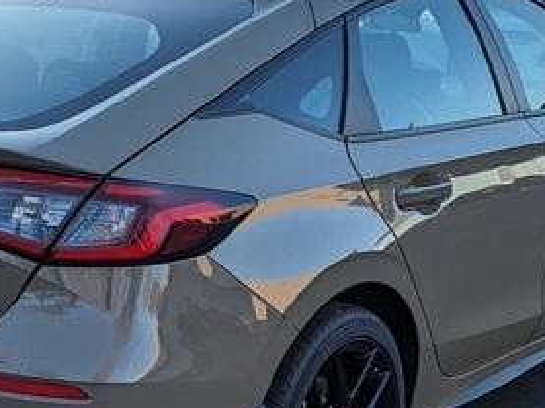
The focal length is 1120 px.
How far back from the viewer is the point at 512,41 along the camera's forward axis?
3.91 m

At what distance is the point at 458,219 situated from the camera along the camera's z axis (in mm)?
3281

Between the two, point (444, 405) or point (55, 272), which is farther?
point (444, 405)

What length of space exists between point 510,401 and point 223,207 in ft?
7.32

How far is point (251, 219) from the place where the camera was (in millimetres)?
2501

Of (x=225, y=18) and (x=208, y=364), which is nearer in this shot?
(x=208, y=364)

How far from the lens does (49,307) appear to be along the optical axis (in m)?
2.25

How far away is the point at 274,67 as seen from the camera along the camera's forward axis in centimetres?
282

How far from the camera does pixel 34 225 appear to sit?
7.44 feet

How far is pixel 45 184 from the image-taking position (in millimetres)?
2287

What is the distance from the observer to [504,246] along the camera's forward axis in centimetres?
355

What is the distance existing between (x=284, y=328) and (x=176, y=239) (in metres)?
0.39

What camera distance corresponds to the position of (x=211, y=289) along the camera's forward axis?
7.85ft

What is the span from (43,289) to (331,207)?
2.65ft

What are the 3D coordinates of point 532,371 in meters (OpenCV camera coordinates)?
(1.05, 0.69, 4.63)

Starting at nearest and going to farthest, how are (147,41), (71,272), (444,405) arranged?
(71,272) < (147,41) < (444,405)

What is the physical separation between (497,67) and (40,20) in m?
1.52

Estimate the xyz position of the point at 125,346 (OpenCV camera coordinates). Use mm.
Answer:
(-301, 293, 2267)

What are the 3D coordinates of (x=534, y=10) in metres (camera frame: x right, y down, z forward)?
(0.94, -0.70, 4.18)

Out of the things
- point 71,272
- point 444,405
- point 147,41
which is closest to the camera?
point 71,272

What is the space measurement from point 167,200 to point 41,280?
310 millimetres

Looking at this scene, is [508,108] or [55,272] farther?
[508,108]

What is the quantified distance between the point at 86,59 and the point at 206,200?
64cm
